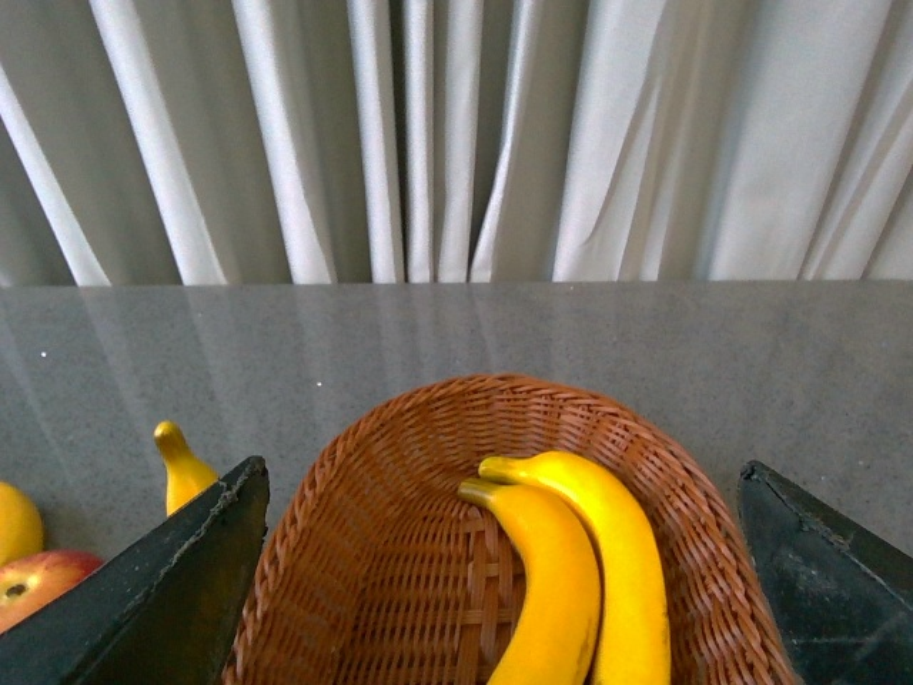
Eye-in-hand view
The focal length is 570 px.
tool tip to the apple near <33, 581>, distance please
approx 29.4 centimeters
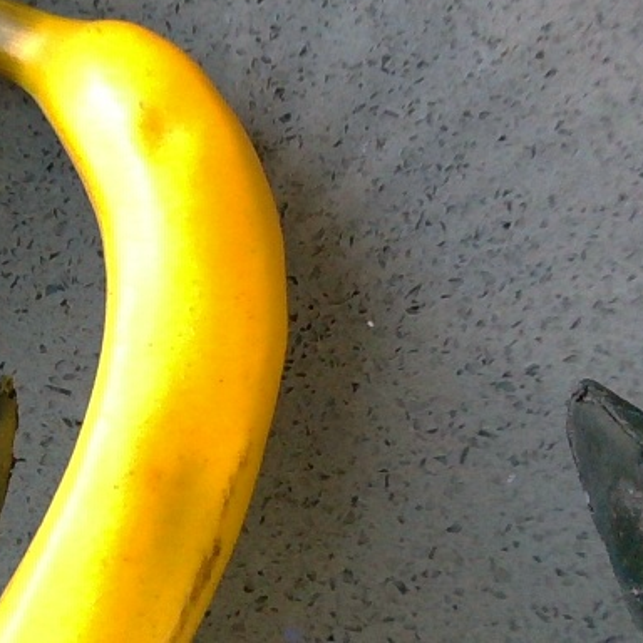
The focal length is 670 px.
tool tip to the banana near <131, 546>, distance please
approx 4.2 centimeters
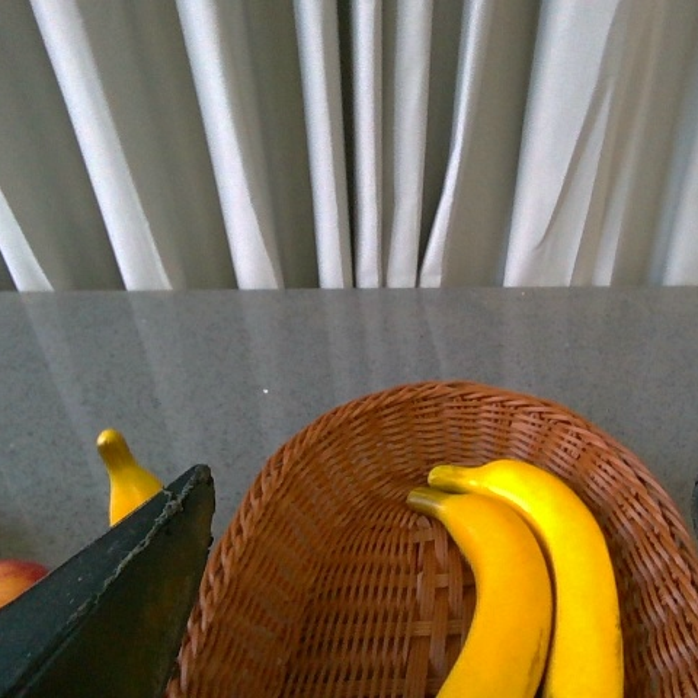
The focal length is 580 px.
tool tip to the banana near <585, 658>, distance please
approx 20.5 centimeters
